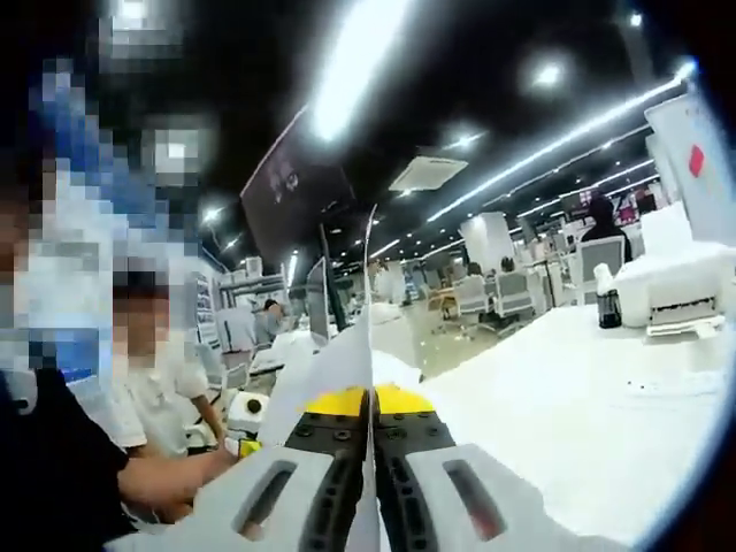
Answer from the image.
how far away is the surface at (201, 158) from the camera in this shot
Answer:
2010 millimeters
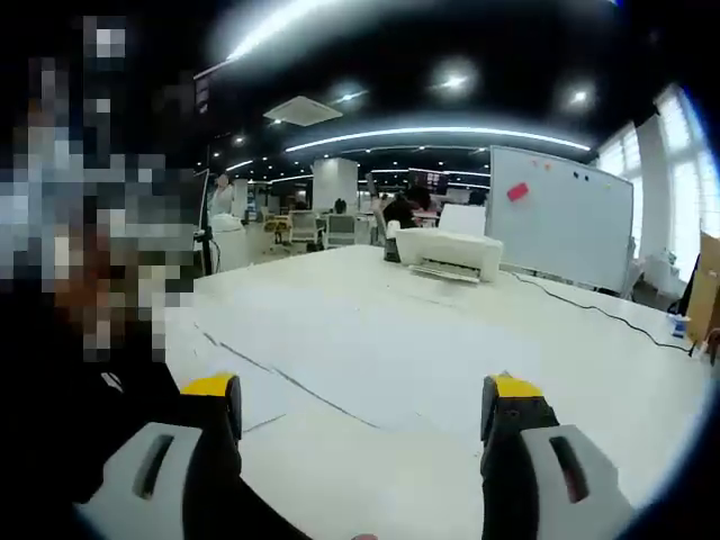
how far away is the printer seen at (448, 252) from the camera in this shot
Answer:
858 millimeters
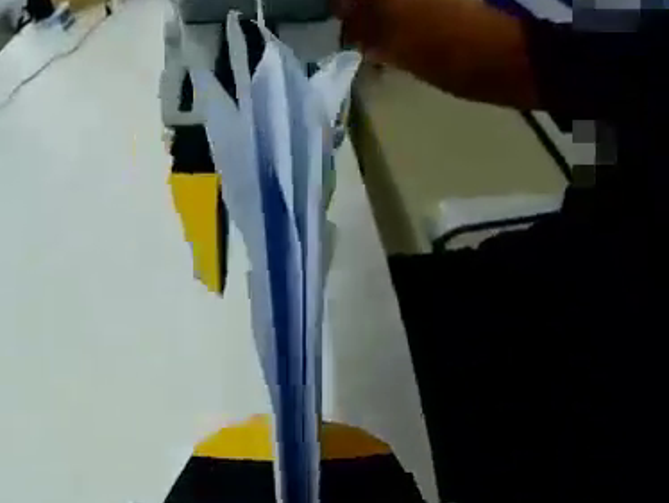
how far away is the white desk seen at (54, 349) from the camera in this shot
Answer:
334 millimeters
